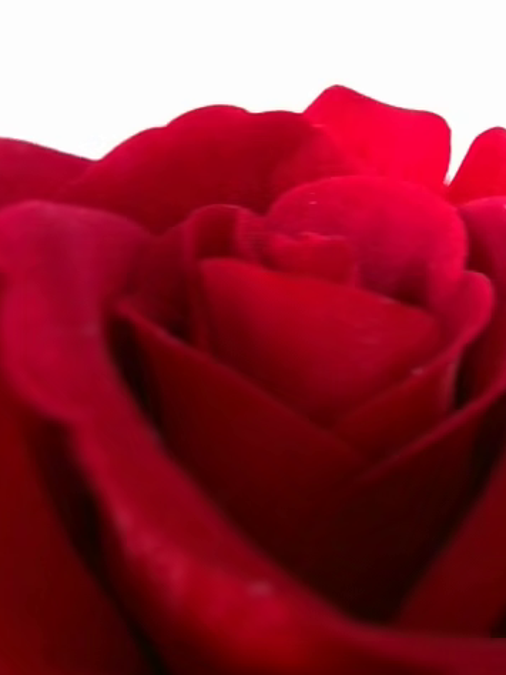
When point x=422, y=57 and point x=44, y=86 are compared by camera distance, the farther is point x=44, y=86.
Relative to the camera, point x=120, y=20 sits at a depth of 28 centimeters.
The scene depth at point x=180, y=83 is 28 centimeters.
The camera is separated from point x=436, y=92 by 25 centimeters.
The distance between the lens and point x=404, y=26 is 25 centimeters.
